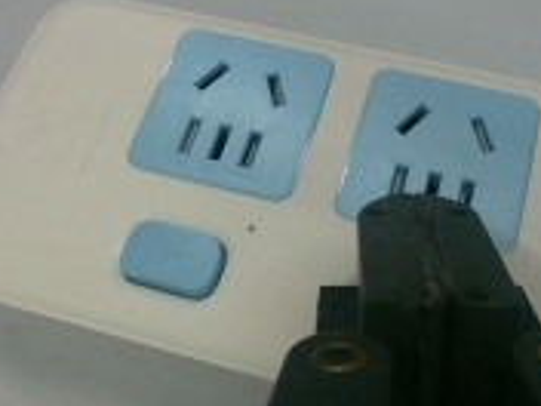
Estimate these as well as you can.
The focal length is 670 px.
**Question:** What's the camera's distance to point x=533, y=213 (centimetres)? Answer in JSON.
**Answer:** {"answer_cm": 11.8}

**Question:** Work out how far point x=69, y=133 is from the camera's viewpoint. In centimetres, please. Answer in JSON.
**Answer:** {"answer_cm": 13.9}

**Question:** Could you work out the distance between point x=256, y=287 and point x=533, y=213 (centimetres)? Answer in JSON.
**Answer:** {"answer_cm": 5.2}

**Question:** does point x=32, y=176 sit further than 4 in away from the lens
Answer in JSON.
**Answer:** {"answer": true}

